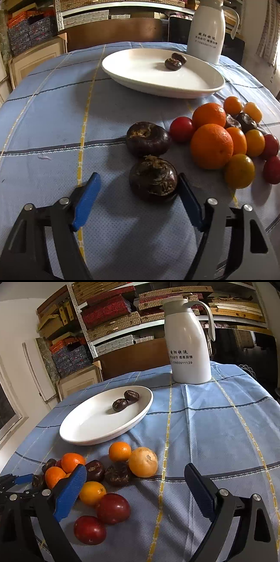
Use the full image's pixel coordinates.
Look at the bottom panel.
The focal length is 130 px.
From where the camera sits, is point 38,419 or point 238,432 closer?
point 238,432

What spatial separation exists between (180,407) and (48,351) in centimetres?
177.7

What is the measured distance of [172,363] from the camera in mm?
396

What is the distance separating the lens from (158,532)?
10.8cm

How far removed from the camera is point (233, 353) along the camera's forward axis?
1506 mm

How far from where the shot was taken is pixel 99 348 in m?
1.165

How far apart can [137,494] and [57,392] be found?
1710mm

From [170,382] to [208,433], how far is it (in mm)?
274

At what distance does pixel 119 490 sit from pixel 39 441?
384 mm

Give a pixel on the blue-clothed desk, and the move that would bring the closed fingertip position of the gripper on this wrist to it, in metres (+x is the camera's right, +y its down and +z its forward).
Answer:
(210, 432), offset (0.127, -0.025, 0.081)

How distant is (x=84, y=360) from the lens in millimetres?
1287

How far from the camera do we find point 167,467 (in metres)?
0.181

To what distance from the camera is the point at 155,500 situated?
143 millimetres

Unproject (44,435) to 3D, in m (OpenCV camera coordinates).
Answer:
(-0.349, 0.045, 0.395)

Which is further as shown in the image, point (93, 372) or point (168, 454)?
point (93, 372)

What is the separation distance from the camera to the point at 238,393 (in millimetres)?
273

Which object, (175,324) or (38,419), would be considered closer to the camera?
(175,324)

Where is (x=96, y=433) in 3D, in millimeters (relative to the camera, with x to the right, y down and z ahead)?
(-100, 27, 294)
